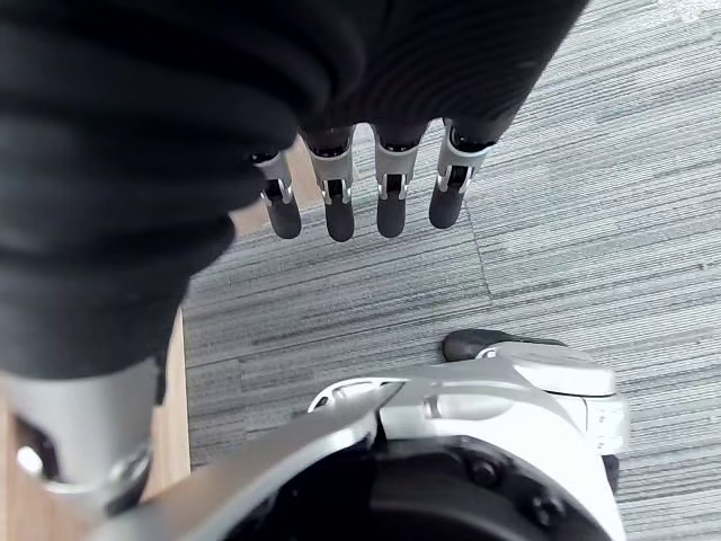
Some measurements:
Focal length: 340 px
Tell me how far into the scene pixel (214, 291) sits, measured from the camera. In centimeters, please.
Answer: 67.4 centimeters
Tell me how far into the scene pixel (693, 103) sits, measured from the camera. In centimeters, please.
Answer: 51.8 centimeters
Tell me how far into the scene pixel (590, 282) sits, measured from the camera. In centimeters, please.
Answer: 51.8 centimeters
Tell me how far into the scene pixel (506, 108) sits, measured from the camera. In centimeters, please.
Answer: 9.0 centimeters
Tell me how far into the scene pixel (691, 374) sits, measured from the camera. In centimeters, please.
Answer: 47.8 centimeters
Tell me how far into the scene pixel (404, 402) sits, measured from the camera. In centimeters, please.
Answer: 10.5 centimeters
